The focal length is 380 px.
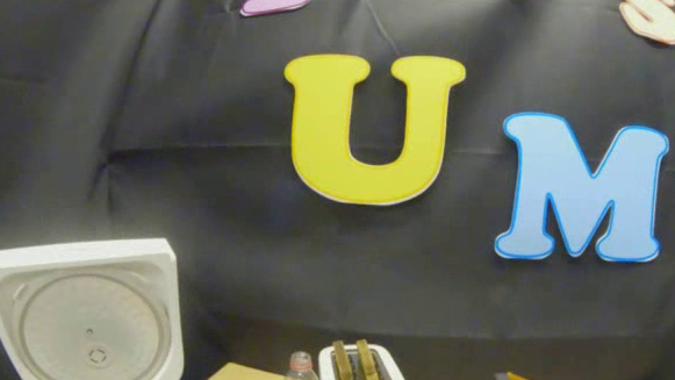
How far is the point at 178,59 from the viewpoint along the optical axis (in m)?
0.855

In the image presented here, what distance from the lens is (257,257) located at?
0.796 metres

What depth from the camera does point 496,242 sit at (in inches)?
26.02

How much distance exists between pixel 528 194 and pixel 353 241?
36.3 centimetres

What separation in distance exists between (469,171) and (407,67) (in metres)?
0.263

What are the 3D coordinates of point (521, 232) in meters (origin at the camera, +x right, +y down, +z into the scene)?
(0.352, 0.091, 0.646)

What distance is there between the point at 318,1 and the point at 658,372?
1.285 metres

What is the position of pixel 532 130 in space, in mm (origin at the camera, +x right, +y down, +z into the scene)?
(366, -139, 632)

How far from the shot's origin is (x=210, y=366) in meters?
0.868

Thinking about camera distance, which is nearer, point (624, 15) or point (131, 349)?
point (131, 349)

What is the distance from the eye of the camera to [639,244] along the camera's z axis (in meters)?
0.559

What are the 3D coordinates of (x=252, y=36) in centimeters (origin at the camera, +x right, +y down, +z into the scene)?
(-21.4, -40.9, 79.5)

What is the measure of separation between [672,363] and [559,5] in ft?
3.262

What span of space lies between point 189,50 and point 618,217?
3.557 feet

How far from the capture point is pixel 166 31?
2.862ft

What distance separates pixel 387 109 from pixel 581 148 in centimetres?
39.5

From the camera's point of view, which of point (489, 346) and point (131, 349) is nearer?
point (131, 349)

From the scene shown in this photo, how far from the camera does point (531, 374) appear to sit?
2.072ft

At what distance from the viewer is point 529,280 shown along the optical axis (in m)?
0.638

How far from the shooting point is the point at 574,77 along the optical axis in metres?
0.601
